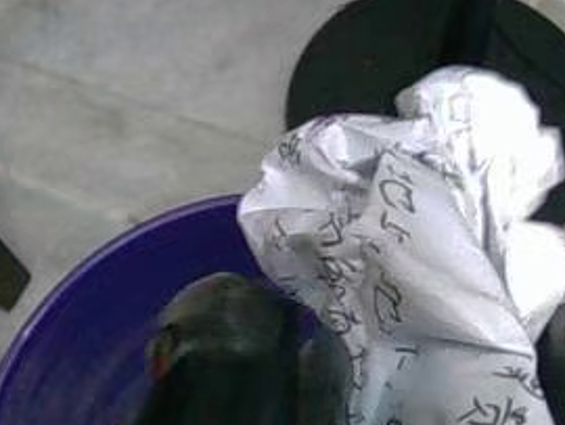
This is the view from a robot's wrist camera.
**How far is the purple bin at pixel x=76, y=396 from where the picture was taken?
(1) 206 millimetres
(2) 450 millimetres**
(2)

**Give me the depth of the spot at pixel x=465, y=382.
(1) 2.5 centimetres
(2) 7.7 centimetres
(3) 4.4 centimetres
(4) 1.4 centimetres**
(2)

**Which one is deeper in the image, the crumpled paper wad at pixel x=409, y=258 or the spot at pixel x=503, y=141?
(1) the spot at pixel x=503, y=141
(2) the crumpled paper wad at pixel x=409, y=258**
(1)

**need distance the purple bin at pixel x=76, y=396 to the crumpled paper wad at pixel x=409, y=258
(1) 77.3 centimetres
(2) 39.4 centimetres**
(2)

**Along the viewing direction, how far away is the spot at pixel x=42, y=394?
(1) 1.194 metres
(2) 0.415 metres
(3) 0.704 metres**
(2)

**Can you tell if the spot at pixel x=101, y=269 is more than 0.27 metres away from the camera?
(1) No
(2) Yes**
(2)

